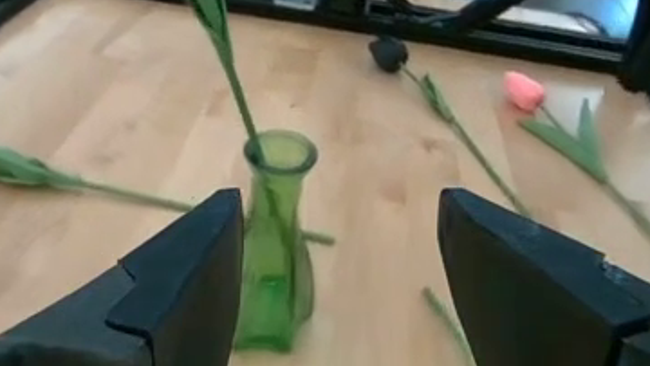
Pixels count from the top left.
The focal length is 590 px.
What planar move lines the claw up with the green vase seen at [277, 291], no forward motion?
[A] left 0.7 inches, then down 5.9 inches [B] left 0.7 inches, then up 5.9 inches
Answer: A
Starting from the current fingertip position, how should the arm move in the gripper frame to reach the thin green stem seen at [437, 307]?
[A] left 3.4 inches, then up 7.4 inches, then forward 8.7 inches [B] left 3.4 inches, then down 7.4 inches, then forward 8.7 inches [C] right 3.4 inches, then down 7.4 inches, then forward 8.7 inches [D] right 3.4 inches, then up 7.4 inches, then forward 8.7 inches
Answer: C
What is the projected distance from the fingertips to the green vase along the approach direction?
[A] 3.5 inches [B] 14.9 inches [C] 7.3 inches [D] 1.7 inches
Answer: C
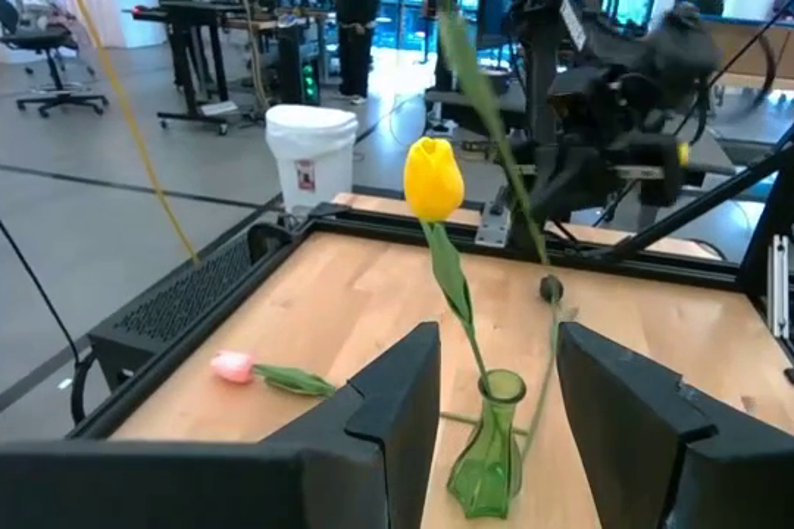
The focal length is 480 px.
What planar move lines the claw up with the yellow tulip seen at [434, 188], no forward motion?
[A] right 0.9 inches, then up 0.4 inches [B] left 0.9 inches, then up 0.4 inches
Answer: B
Starting from the current fingertip position, how should the arm move in the gripper frame to reach the leaf seen at [291, 379]?
[A] right 7.3 inches, then up 8.8 inches, then forward 13.0 inches [B] left 7.3 inches, then up 8.8 inches, then forward 13.0 inches [C] right 7.3 inches, then down 8.8 inches, then forward 13.0 inches [D] left 7.3 inches, then down 8.8 inches, then forward 13.0 inches
Answer: D
What is the projected distance from the fingertips to the green vase along the approach direction?
[A] 79.7 inches [B] 37.7 inches [C] 17.8 inches [D] 8.4 inches
Answer: D
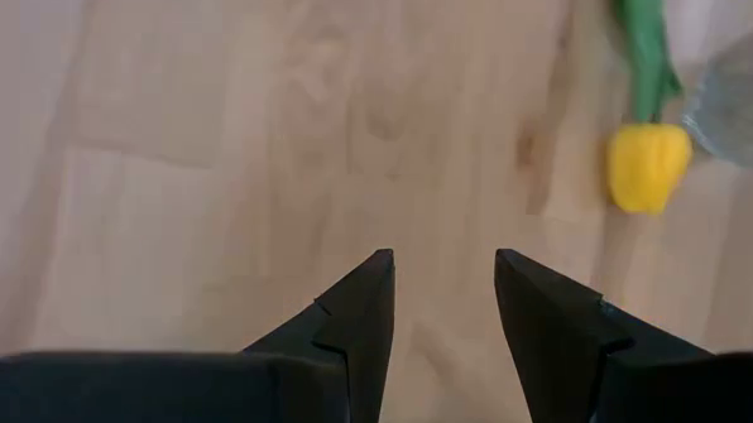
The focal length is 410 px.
What planar move lines the claw up with the yellow tulip, no forward motion?
[A] left 3.9 inches, then up 0.6 inches [B] right 3.9 inches, then up 0.6 inches
Answer: B
What is the projected distance from the fingertips to the yellow tulip along the approach direction?
[A] 16.2 inches [B] 7.4 inches [C] 3.4 inches
Answer: C
